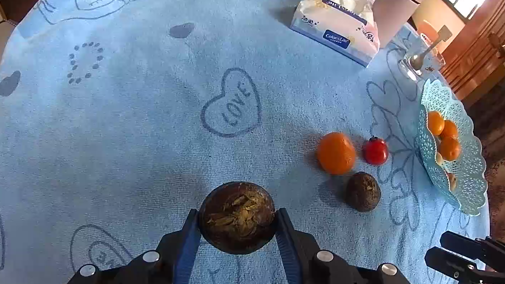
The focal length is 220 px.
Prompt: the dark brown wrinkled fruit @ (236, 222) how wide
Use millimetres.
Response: Approx. 40 millimetres

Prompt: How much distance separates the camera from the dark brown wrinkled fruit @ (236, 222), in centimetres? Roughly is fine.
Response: Approx. 10 centimetres

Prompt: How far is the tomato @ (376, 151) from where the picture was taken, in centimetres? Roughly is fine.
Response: Approx. 20 centimetres

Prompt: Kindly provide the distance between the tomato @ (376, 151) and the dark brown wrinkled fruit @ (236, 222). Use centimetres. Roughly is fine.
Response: Approx. 18 centimetres

